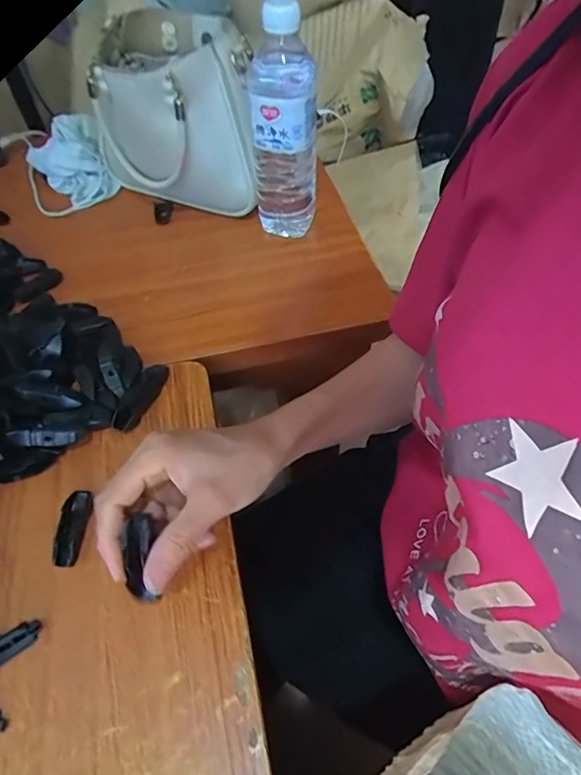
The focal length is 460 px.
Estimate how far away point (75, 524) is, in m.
0.33
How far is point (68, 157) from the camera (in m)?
0.59
